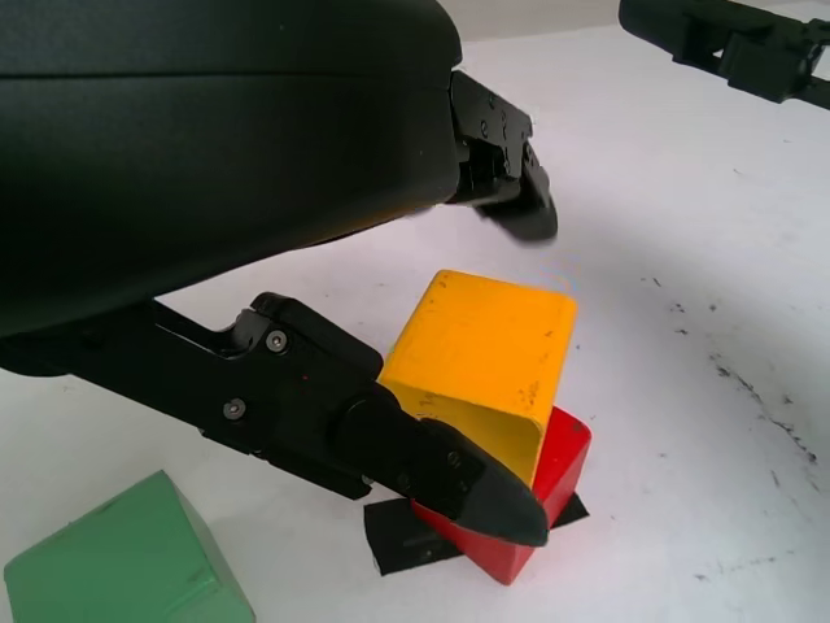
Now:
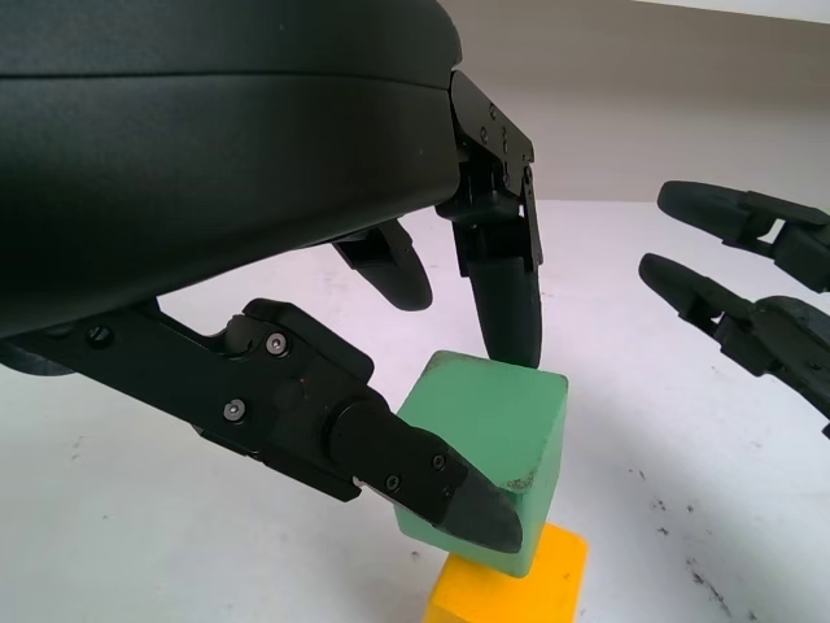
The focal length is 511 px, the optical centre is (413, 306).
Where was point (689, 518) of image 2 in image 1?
[712, 316]
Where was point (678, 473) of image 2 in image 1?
[698, 274]
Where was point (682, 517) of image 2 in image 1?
[704, 316]
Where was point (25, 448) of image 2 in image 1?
out of view
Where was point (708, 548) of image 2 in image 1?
[735, 342]
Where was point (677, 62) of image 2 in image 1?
out of view
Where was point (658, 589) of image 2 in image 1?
[678, 388]
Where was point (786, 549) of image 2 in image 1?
[825, 333]
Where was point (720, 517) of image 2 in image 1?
[748, 311]
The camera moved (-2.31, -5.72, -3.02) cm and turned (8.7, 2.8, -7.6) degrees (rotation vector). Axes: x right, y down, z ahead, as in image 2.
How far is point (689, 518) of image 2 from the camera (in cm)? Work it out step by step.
Match in image 1: (712, 316)
Lens distortion: small
Corrected for the turn = (712, 316) rotated by (-8.7, -2.8, 7.6) degrees = (676, 431)
Parallax in y = 431 - 518 = -87 px
Pixels from centre = 431 - 306 = 125 px
Depth = (focal length * move down - pixels from centre * move ahead) / parallax = (511 * (-5.72) - 125 * (-3.02)) / (-87) = (-2922.92 - (-377.5)) / (-87) = -2545.42 / (-87) = 29.3 cm
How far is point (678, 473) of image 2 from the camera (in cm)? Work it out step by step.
Match in image 1: (698, 274)
Lens distortion: small
Corrected for the turn = (698, 274) rotated by (-8.7, -2.8, 7.6) degrees = (665, 387)
Parallax in y = 387 - 473 = -86 px
Pixels from centre = 387 - 306 = 81 px
Depth = (focal length * move down - pixels from centre * move ahead) / parallax = (511 * (-5.72) - 81 * (-3.02)) / (-86) = (-2922.92 - (-244.62)) / (-86) = -2678.3 / (-86) = 31.1 cm
